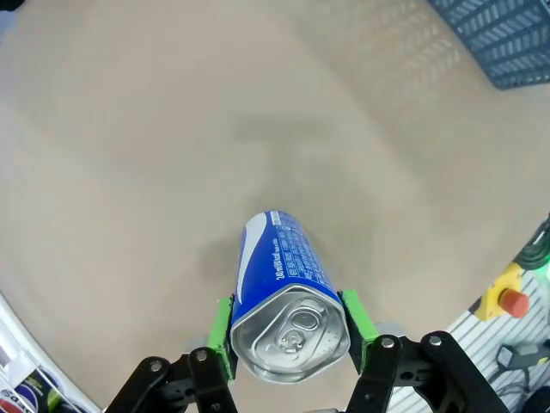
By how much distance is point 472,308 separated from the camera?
417 millimetres

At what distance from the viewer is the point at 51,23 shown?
222 mm

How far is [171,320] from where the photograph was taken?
0.883ft

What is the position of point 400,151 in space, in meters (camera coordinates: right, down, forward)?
(0.111, -0.053, 0.257)

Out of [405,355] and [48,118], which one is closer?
[405,355]

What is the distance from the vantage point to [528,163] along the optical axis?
0.866 feet

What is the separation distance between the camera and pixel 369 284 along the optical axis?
10.69 inches

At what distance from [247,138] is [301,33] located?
0.106 metres

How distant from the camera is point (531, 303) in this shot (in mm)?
434

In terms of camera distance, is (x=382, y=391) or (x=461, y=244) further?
(x=461, y=244)

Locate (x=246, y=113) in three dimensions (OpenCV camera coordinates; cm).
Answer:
(-2.4, -8.1, 24.8)

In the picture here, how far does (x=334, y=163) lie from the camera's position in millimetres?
256

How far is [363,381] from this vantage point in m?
0.081

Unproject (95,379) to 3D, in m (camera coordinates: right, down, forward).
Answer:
(-0.204, 0.191, 0.277)

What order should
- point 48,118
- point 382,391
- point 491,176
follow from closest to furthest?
point 382,391
point 48,118
point 491,176

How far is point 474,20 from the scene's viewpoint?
0.207 metres

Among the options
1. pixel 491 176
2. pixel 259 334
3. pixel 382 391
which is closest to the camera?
pixel 382 391

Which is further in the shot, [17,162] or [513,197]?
[513,197]

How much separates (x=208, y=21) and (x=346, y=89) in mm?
135

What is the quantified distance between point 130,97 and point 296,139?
0.491 ft

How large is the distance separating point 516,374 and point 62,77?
0.894m

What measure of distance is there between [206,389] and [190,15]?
0.915 ft

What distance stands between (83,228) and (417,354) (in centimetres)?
28.1
